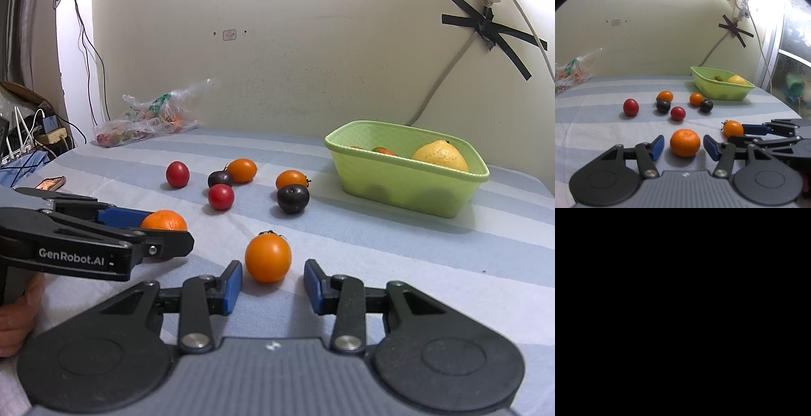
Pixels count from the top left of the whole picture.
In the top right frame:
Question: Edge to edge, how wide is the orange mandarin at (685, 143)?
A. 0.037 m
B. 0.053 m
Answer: A

